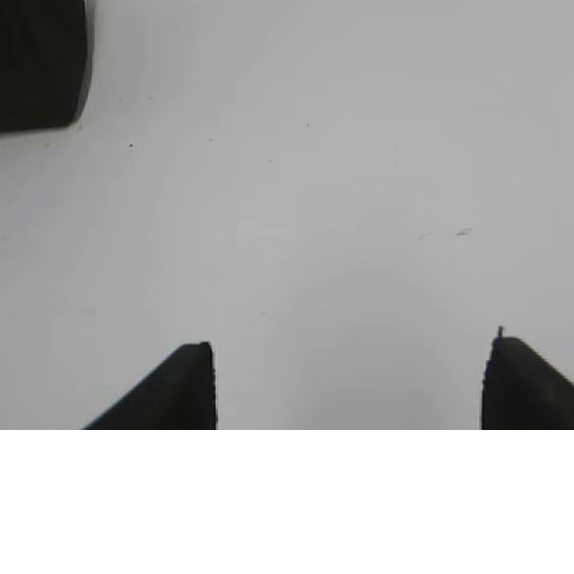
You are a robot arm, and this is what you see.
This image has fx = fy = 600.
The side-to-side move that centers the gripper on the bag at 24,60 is 19.5 centimeters left.
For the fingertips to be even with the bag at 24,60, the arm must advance 29.7 centimeters.
